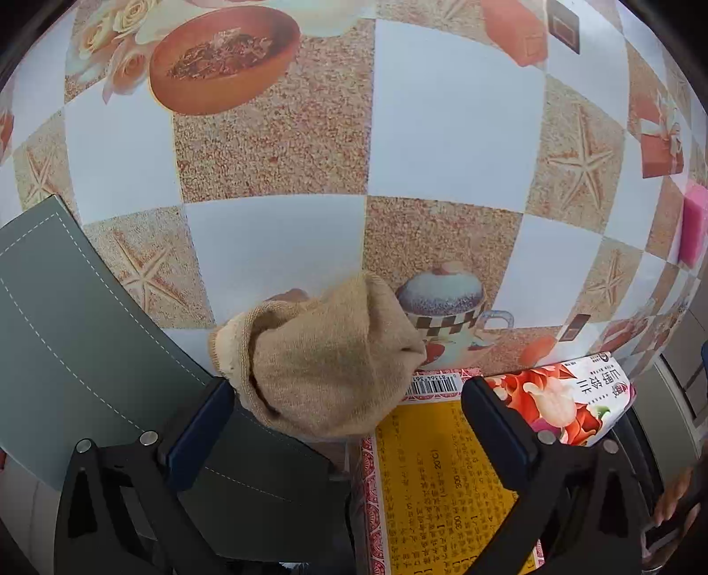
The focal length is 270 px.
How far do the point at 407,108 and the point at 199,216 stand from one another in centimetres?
8.0

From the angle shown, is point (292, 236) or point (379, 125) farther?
point (292, 236)

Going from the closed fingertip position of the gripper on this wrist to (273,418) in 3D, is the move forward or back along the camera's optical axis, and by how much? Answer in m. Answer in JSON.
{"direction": "back", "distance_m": 0.039}

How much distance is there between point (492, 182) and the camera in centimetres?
8.2

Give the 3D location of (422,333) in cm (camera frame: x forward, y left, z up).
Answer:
(12.6, -3.6, -1.5)

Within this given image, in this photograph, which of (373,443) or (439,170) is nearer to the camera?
(439,170)

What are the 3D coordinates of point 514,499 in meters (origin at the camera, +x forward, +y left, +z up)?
(0.082, -0.077, -0.091)

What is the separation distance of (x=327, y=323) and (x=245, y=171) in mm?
57

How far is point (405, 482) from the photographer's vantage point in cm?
9.5

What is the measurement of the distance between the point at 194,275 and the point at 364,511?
12.2 cm

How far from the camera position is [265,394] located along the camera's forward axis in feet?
0.290

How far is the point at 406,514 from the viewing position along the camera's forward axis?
0.083 m

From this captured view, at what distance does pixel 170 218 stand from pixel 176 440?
0.257ft

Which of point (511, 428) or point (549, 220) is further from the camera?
point (549, 220)

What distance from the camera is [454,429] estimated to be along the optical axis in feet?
0.380

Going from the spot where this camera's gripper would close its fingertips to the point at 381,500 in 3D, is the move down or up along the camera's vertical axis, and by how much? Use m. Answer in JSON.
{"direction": "down", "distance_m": 0.046}

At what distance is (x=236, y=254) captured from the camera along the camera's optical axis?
0.096 metres

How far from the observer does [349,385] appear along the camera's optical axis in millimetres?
87

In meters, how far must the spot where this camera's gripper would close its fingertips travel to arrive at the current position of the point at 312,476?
0.119

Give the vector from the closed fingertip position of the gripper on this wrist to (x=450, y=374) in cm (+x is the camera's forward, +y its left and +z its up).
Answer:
(1.4, -6.0, -0.7)

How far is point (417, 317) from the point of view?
0.119m

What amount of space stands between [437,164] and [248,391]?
102mm

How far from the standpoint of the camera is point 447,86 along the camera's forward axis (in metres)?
0.062

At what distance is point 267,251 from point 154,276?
0.189ft

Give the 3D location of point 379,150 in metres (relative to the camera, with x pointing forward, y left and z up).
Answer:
(0.076, -0.010, 0.048)
